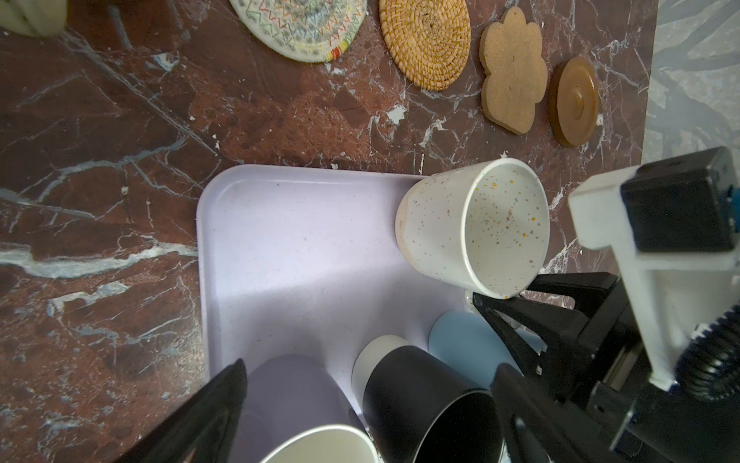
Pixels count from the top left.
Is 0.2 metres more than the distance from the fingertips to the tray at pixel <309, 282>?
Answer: yes
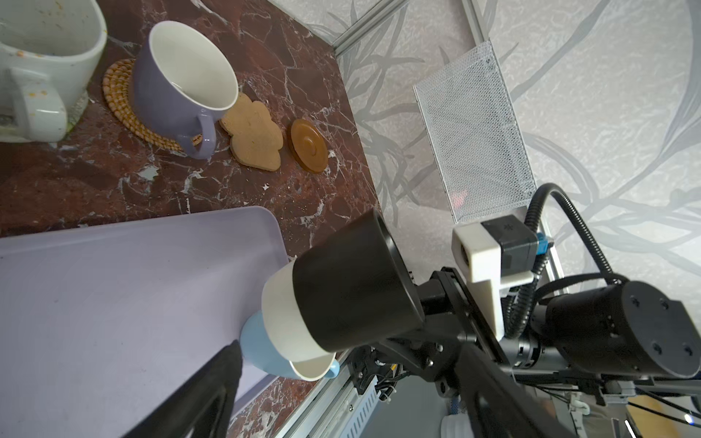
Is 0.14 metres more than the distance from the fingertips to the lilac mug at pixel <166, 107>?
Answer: no
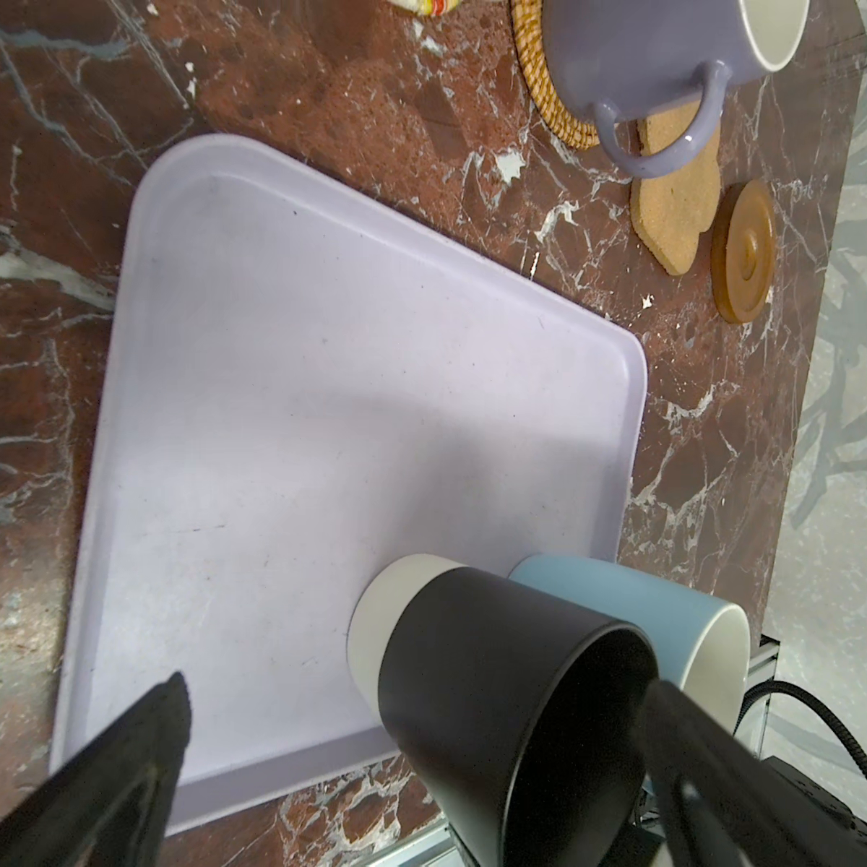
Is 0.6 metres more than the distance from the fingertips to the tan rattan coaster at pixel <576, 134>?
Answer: yes
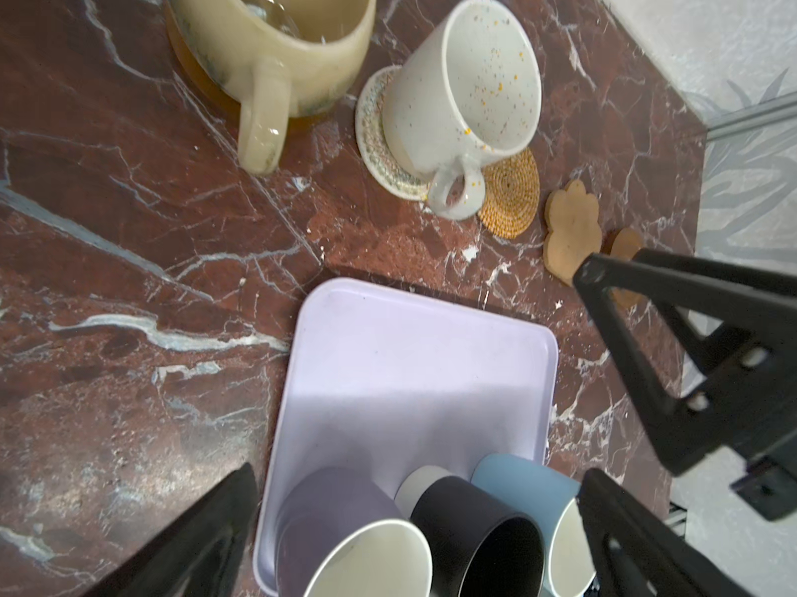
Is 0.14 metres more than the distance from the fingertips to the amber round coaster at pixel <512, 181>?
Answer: no
